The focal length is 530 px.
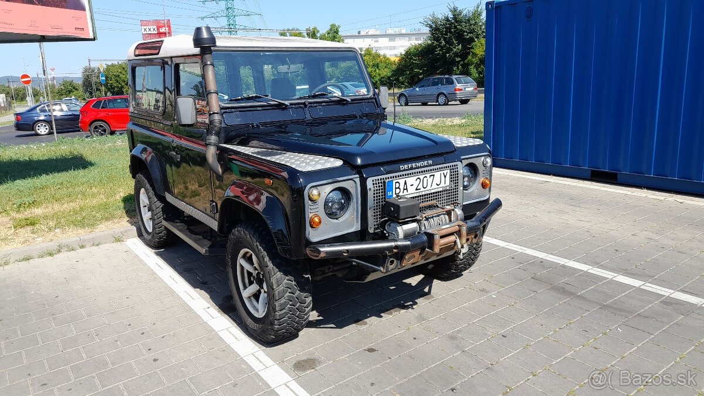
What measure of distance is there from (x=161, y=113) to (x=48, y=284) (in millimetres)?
2116

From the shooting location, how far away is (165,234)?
6137 millimetres

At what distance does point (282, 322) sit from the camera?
3811 mm

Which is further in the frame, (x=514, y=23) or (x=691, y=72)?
(x=514, y=23)

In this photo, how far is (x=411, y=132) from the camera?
4508 millimetres

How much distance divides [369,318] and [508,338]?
44.4 inches

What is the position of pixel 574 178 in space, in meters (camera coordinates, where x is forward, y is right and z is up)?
(9.23, 3.89, 0.35)

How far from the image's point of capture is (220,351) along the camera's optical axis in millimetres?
4004

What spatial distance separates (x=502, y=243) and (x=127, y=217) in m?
5.12

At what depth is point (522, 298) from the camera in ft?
15.3

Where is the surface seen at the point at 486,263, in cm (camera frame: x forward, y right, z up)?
(556, 141, -69)

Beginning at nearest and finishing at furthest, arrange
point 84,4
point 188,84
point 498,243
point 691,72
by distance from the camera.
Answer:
1. point 188,84
2. point 498,243
3. point 691,72
4. point 84,4

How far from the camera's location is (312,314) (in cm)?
452

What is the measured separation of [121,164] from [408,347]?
9473 mm

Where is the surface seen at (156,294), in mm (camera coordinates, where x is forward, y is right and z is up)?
(5094, -1883, -932)

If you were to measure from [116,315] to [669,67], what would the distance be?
25.9 feet

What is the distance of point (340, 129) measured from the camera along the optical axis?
180 inches

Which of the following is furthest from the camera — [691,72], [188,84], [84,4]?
[84,4]

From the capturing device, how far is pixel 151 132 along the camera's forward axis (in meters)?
5.85

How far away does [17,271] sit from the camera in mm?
5883

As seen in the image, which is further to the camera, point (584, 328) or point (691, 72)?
point (691, 72)

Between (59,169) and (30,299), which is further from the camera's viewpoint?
(59,169)

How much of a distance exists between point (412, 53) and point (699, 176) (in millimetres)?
39014
